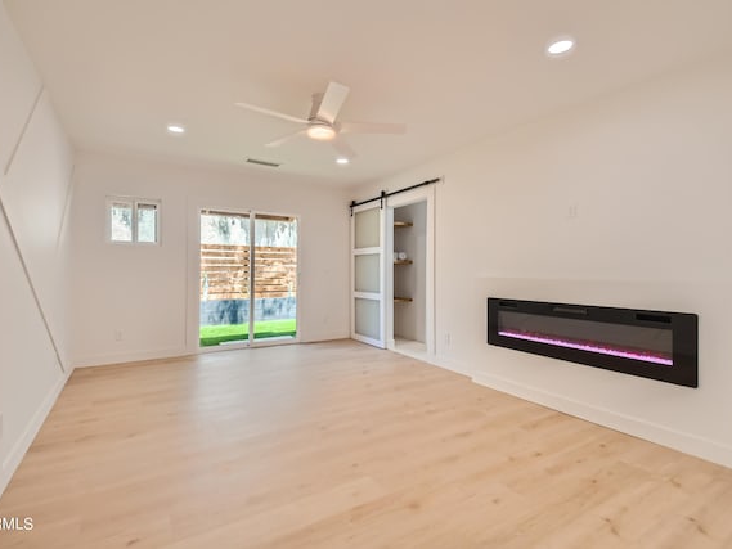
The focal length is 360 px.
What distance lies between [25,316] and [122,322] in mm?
2331

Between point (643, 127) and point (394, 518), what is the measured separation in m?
3.14

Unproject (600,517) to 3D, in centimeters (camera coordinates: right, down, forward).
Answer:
(112, 117, 176)

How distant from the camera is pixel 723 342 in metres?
2.33

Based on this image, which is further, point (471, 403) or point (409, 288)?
point (409, 288)

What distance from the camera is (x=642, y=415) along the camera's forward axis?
2.67 meters

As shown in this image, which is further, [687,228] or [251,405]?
[251,405]

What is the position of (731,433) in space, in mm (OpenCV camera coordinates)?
(2244, 982, 2288)

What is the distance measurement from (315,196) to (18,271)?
13.7ft

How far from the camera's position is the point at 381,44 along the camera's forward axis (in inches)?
88.9

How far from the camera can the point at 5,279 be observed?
197 centimetres

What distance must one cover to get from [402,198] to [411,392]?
9.04ft

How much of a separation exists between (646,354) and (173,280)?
5154 millimetres

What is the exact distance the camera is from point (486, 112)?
327 centimetres

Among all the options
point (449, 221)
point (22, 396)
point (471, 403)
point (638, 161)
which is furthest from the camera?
point (449, 221)

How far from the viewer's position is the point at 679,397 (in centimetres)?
251

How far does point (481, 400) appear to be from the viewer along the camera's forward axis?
3324 mm

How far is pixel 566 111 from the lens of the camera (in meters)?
3.19

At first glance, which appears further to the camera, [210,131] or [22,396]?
[210,131]

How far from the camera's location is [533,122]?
3.46 meters

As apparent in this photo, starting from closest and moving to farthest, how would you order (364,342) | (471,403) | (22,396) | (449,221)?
(22,396) < (471,403) < (449,221) < (364,342)

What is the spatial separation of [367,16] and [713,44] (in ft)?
7.21

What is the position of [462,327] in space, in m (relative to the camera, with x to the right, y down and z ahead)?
(1.11, 0.61, 4.17)
